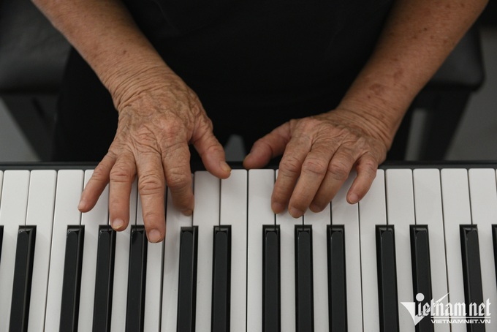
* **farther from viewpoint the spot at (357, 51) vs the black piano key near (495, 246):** spot at (357, 51)
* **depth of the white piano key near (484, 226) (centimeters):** 69
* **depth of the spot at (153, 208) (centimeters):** 67
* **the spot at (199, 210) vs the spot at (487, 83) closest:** spot at (199, 210)
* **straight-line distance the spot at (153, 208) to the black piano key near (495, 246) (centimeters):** 29
